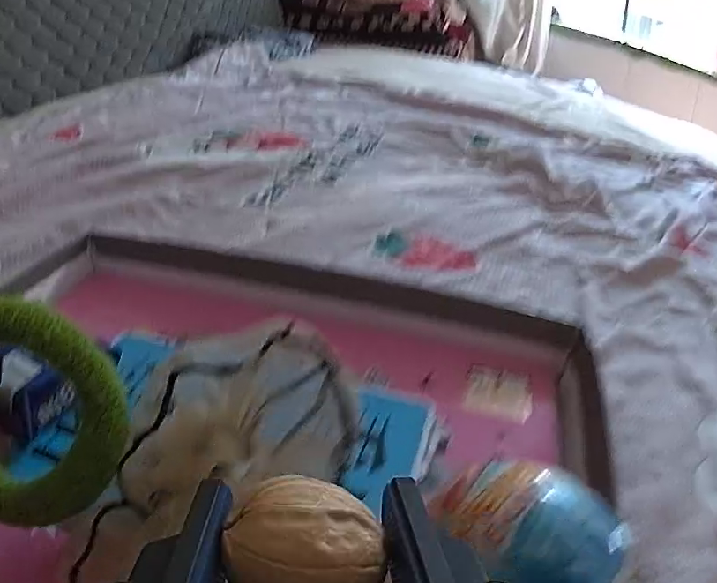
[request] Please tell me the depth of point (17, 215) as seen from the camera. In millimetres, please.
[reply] 378 mm
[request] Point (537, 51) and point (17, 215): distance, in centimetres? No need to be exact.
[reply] 247 cm
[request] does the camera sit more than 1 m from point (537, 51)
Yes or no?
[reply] Yes
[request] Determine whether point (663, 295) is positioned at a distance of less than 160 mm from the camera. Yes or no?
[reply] No
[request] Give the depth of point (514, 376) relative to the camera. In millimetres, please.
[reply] 261 mm
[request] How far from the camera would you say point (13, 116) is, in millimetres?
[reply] 765 mm
